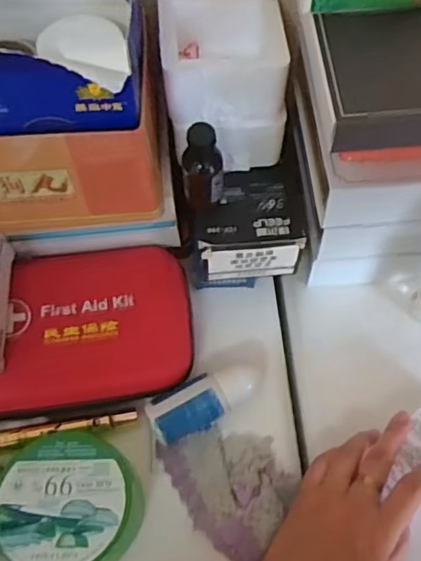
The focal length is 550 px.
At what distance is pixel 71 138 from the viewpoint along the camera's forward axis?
36.7cm

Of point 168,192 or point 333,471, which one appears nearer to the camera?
point 333,471

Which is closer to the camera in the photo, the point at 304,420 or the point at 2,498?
the point at 2,498

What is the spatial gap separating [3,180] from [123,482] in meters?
0.23

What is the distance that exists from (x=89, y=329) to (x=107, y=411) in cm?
7.1

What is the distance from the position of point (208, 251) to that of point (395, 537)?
25.2cm

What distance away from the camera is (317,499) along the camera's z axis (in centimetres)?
39.3

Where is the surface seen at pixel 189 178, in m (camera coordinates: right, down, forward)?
(-0.016, -0.079, 0.438)

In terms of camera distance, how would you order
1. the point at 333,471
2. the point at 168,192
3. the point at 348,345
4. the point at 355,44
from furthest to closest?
the point at 348,345 → the point at 168,192 → the point at 333,471 → the point at 355,44

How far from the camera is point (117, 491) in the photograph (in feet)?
1.28

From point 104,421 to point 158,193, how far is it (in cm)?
18.8

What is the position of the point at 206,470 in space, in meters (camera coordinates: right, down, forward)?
(-0.003, 0.152, 0.436)

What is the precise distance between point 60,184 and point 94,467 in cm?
20.1

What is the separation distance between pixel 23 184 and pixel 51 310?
0.12 meters

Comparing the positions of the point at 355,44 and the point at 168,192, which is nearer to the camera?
the point at 355,44

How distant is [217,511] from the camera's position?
1.360ft

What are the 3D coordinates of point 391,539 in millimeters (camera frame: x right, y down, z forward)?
(126, 180, 368)

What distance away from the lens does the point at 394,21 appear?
1.208 feet

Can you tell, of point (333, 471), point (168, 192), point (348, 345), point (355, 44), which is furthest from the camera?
point (348, 345)

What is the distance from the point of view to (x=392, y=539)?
36.8cm

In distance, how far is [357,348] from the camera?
0.50 m

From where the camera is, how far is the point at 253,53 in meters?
0.45

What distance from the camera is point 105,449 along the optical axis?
408 mm
